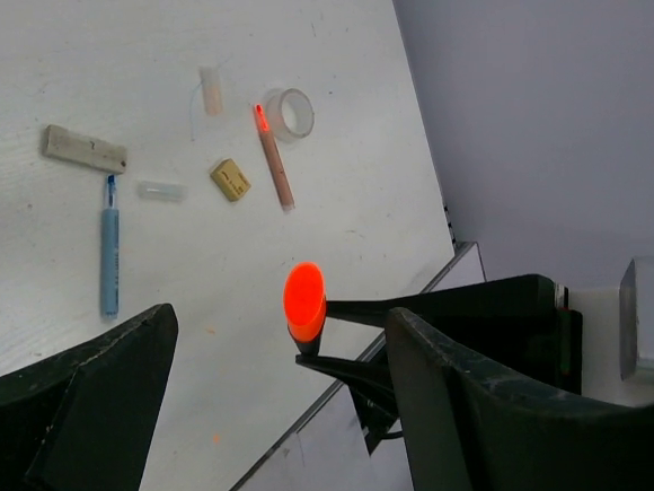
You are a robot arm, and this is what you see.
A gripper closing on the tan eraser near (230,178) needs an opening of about 1.0 in.
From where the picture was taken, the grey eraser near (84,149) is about 12.1 in away.
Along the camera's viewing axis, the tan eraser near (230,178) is 15.5 in out.
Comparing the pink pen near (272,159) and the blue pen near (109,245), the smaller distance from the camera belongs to the blue pen.
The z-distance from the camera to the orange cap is 7.4 in.
